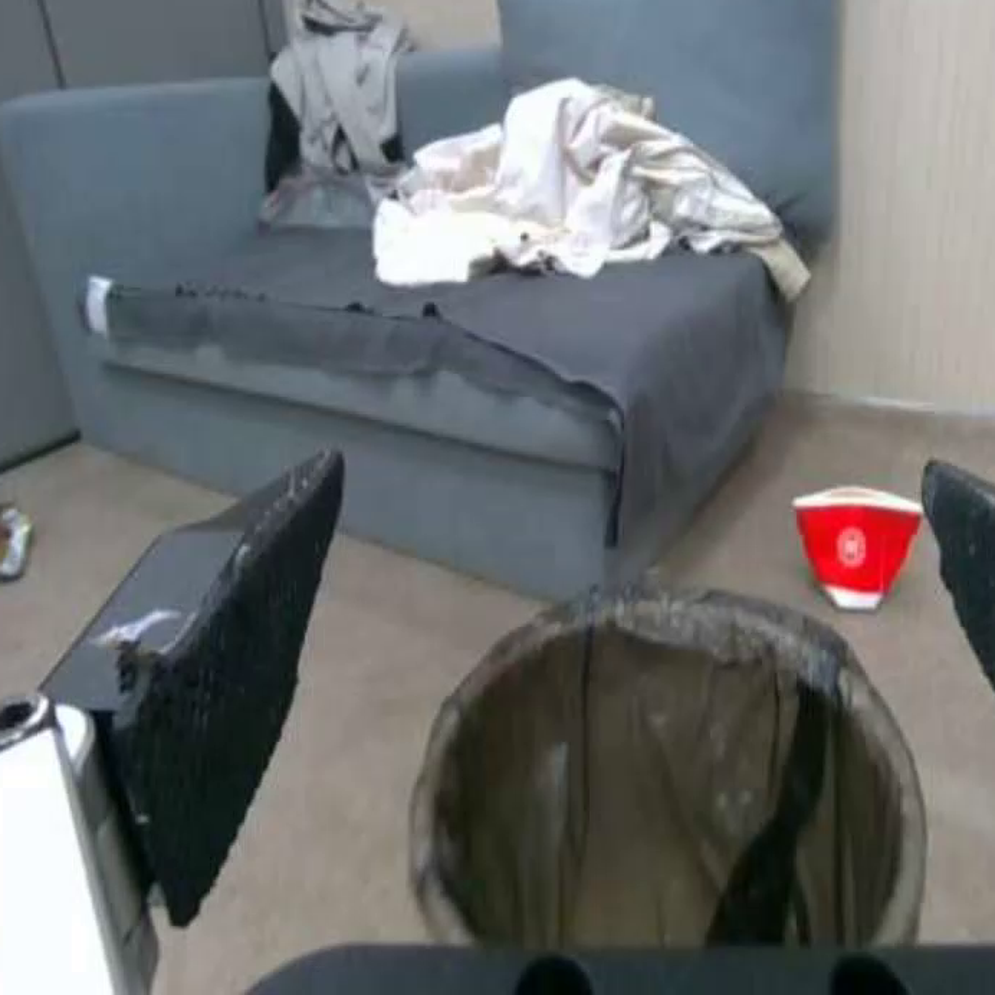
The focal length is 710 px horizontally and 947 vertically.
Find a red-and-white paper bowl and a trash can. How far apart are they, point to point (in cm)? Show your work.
Red-and-white paper bowl: pixel (854, 529), depth ≈ 87.3 cm
Trash can: pixel (663, 769), depth ≈ 47.1 cm
Difference in the image plane ≈ 31.5 cm
Depth difference = 87.3 - 47.1 = 40.2 cm
Total distance = √(difference in the image plane² + depth difference²) = √(31.5² + 40.2²) = 51.1 cm
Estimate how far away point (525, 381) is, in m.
0.831
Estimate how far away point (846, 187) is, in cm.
130.2
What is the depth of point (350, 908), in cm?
61.6
